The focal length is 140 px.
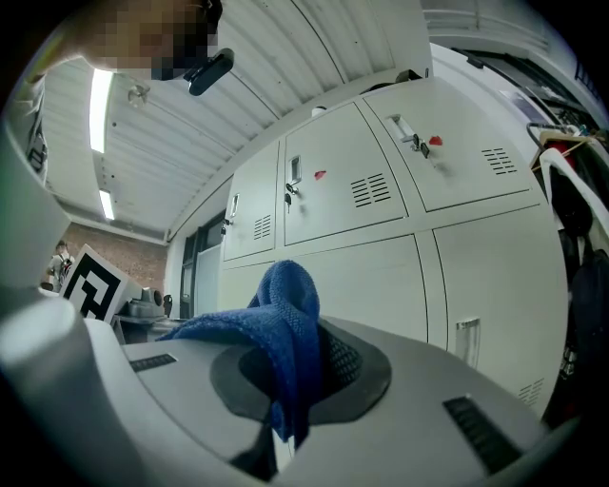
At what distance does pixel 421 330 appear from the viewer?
0.16 metres

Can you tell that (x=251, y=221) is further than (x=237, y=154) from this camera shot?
No

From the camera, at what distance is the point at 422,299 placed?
0.569ft

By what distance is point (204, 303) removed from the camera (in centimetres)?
217.5

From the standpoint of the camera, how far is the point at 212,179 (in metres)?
1.92

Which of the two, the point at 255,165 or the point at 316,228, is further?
the point at 255,165

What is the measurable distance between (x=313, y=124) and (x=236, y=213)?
1.374ft

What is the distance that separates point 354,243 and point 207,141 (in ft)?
6.75

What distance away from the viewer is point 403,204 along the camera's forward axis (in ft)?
0.72

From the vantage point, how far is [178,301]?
8.633ft

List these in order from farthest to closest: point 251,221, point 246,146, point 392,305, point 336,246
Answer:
point 246,146, point 251,221, point 336,246, point 392,305

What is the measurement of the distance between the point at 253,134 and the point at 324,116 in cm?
146.2

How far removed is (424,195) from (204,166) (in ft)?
8.00

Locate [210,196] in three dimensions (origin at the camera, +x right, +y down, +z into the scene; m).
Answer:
(-1.477, -0.727, 1.944)

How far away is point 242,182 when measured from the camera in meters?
0.55

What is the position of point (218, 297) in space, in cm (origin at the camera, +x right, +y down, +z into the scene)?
(-31.2, 19.3, 45.0)

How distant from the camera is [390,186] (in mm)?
237

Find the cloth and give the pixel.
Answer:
(275, 328)
